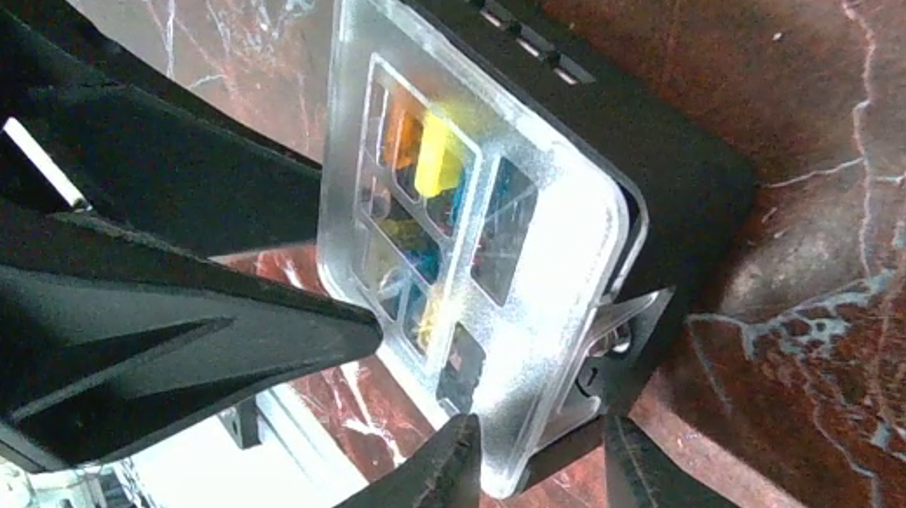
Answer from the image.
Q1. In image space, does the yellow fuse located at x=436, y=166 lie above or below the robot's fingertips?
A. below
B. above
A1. B. above

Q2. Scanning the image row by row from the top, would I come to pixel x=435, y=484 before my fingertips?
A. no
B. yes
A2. A. no

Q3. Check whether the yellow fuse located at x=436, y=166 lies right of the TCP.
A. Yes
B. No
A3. B. No

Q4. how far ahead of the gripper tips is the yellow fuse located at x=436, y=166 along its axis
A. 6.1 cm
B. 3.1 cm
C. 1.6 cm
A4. B. 3.1 cm

